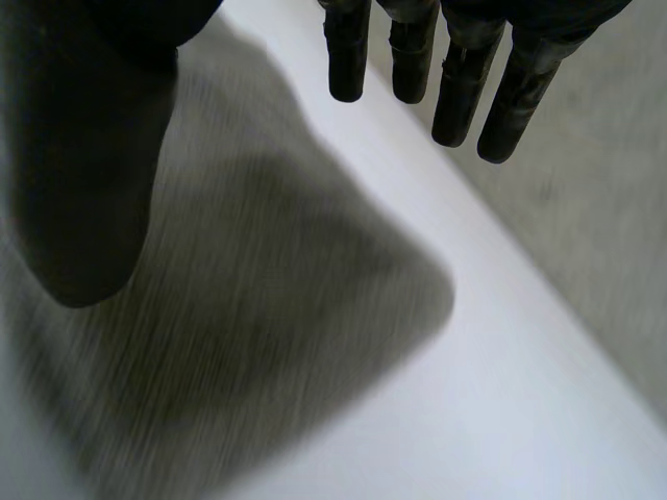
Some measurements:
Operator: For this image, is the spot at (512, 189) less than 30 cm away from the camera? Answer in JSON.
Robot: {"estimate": false}
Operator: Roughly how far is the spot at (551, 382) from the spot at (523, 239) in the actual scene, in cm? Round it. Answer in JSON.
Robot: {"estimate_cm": 23}
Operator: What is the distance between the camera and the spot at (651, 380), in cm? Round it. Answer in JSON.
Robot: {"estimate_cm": 52}
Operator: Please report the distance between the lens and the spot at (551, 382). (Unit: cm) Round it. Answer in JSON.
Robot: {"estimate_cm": 40}
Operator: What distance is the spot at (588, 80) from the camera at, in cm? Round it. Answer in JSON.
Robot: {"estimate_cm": 50}
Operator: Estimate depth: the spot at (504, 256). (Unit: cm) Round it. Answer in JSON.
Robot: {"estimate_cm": 51}
